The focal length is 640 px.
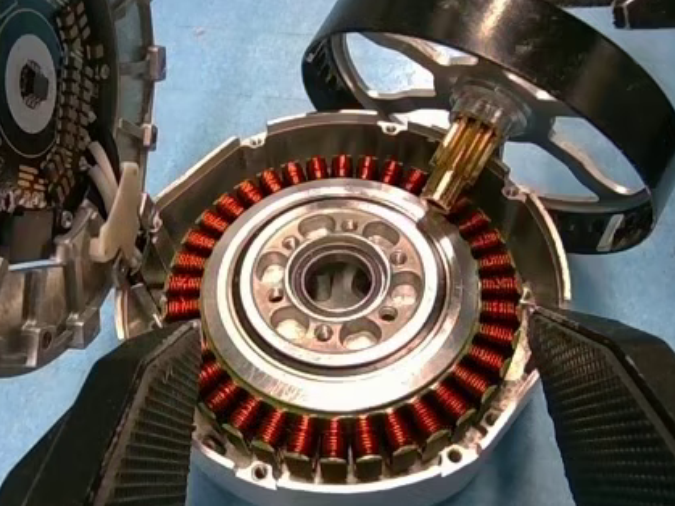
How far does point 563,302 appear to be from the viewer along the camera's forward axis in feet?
0.406

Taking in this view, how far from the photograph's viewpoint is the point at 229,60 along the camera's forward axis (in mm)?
209

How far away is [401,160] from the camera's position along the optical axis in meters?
0.152

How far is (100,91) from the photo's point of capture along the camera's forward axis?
11.8 cm

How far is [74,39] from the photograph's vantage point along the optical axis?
0.104m

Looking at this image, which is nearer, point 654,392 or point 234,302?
point 654,392

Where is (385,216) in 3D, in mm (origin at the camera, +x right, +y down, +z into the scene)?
(10, -8, 139)

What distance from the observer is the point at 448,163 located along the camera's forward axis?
13.4 cm

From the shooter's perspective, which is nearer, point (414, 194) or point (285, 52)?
point (414, 194)

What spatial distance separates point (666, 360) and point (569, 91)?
0.052 meters

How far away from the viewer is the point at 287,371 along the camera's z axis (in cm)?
12.1

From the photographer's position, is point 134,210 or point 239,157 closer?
point 134,210

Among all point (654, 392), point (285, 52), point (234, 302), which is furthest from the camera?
point (285, 52)

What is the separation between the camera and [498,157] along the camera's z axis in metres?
0.143

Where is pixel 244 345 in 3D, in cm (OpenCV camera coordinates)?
(-1.8, 1.8, 12.4)

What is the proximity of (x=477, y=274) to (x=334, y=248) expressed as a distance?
0.099 ft

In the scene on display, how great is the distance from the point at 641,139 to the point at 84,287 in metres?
0.103

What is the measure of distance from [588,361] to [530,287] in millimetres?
50

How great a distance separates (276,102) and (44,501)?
0.507 ft

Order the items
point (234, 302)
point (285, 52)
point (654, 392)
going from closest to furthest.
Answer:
point (654, 392) < point (234, 302) < point (285, 52)

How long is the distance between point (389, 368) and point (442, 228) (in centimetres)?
3.4

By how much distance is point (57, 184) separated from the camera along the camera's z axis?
10.4cm

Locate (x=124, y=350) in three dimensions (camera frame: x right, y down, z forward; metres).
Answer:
(-0.030, 0.014, 0.087)
